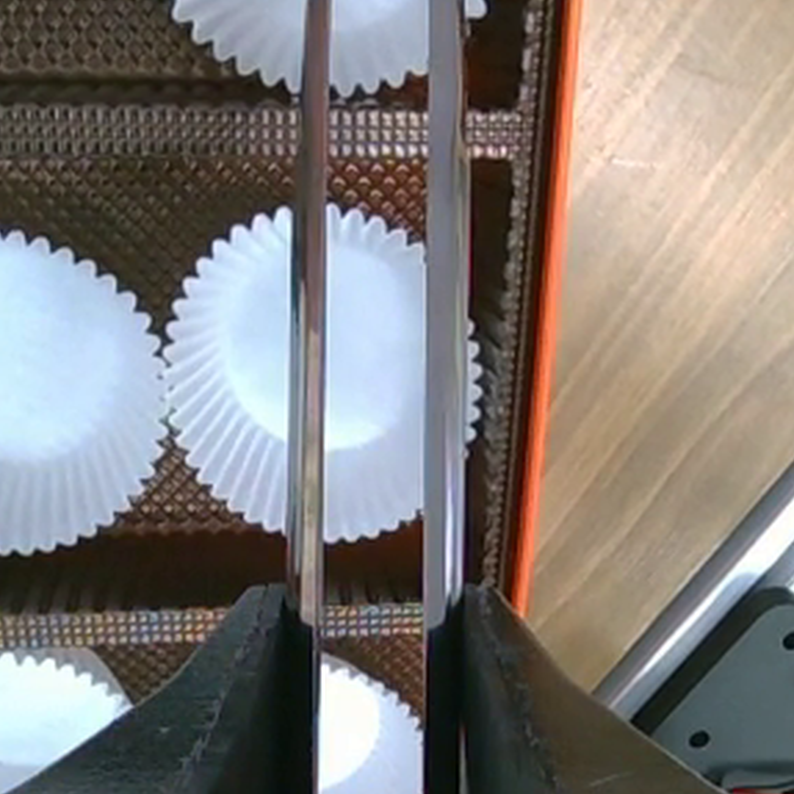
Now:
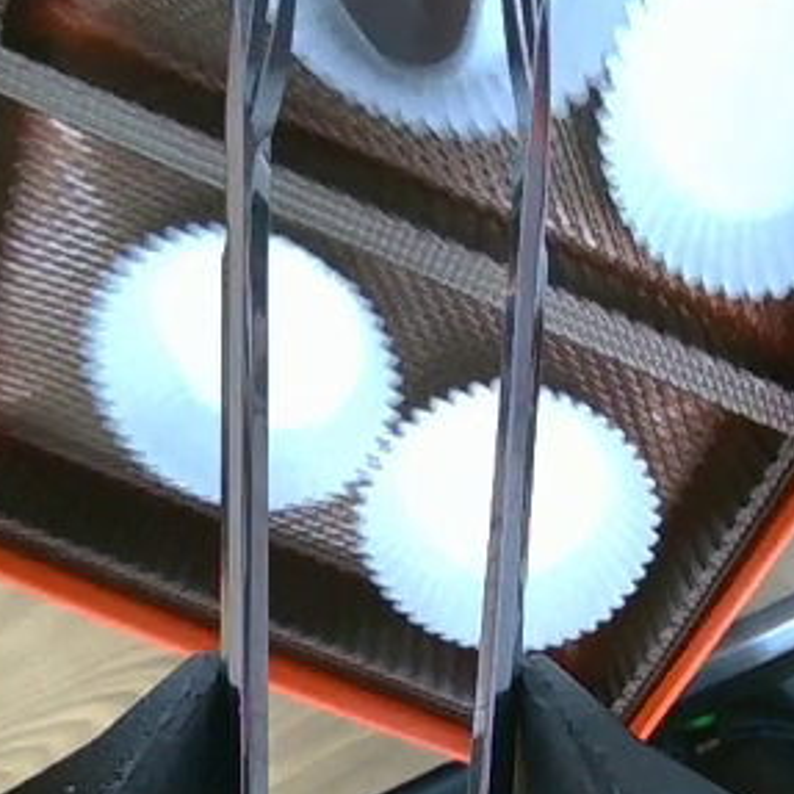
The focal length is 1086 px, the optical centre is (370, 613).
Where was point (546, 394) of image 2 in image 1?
hidden
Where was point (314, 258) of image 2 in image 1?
[8, 640]
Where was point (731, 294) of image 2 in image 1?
[375, 522]
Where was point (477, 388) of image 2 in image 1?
hidden
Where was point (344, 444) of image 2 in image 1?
hidden
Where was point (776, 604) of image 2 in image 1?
hidden
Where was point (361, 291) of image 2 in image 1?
[64, 645]
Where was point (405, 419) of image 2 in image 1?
hidden
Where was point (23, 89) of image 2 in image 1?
out of view
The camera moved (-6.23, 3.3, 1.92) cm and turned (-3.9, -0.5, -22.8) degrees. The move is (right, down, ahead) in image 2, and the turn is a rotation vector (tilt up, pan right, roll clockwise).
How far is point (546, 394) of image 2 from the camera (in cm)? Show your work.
Same point in image 1: hidden, so can't triangulate
Depth ≈ 25.0 cm
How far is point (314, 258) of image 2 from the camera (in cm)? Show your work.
Same point in image 1: (8, 640)
Lens distortion: small
Corrected for the turn = (8, 640) rotated by (3.9, 0.5, 22.8) degrees = (49, 427)
Disparity in x = 49 − 314 = -265 px
Pixels from centre = 49 − 370 = -321 px
Depth = (focal length × move right − pixels from centre × move ahead) ÷ disparity = (1086 × (-6.23) − (-321) × 1.92) ÷ (-265) = (-6765.78 − (-616.32)) ÷ (-265) = -6149.46 ÷ (-265) = 23.2 cm
